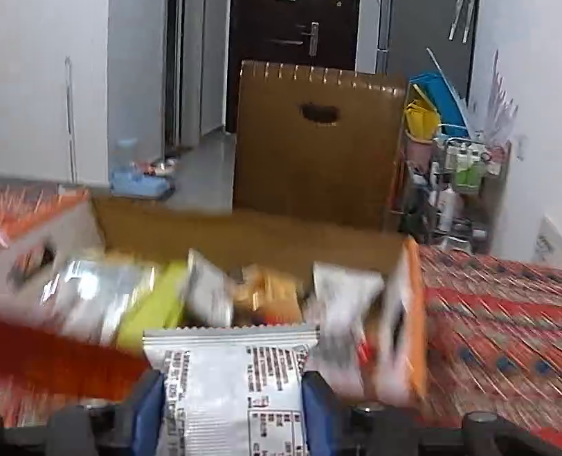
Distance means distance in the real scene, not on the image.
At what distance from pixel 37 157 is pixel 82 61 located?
0.68m

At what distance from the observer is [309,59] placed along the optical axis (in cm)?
458.7

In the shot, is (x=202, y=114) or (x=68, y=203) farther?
(x=202, y=114)

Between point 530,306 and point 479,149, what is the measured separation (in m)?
1.52

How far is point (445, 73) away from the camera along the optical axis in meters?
2.79

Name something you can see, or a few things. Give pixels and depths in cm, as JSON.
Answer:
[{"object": "silver-white snack packet", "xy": [238, 427], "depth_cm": 11.9}]

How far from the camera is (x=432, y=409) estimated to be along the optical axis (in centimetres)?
33.7

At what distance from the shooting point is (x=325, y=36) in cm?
449.1

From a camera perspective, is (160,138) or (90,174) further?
(160,138)

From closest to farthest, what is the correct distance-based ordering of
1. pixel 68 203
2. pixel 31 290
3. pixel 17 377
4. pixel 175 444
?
pixel 175 444 < pixel 17 377 < pixel 31 290 < pixel 68 203

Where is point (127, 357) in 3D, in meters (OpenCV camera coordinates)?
(-0.085, 0.072, 0.272)

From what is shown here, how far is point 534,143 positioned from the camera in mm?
1563

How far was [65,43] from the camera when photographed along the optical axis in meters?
2.62

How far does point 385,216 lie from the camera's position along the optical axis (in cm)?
118.2

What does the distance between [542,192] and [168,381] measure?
5.144 ft

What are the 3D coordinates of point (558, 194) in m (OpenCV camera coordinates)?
(0.784, -0.105, 1.299)

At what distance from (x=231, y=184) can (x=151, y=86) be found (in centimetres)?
85.2

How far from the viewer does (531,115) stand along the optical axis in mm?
1615
